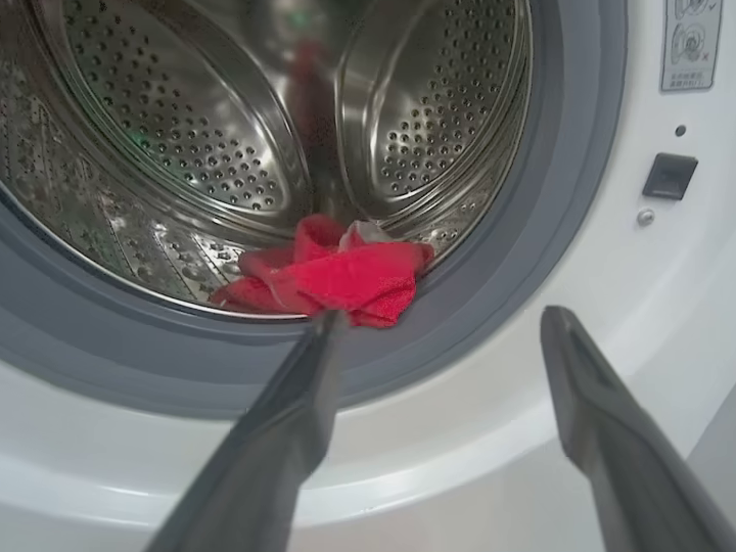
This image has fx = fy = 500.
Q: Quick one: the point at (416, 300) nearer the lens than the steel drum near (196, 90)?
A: Yes
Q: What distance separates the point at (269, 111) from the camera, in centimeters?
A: About 54.9 centimeters
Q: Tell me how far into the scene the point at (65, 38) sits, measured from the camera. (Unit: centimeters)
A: About 52.1 centimeters
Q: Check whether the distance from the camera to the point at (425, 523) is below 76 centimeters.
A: Yes
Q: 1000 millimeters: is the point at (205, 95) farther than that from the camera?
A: No
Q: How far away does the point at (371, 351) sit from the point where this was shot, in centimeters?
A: About 28.2 centimeters
